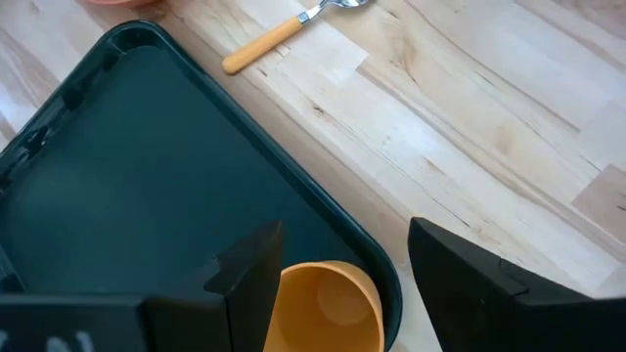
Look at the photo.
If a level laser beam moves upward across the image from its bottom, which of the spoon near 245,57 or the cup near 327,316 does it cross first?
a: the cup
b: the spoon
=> a
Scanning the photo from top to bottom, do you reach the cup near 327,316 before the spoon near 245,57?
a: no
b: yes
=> a
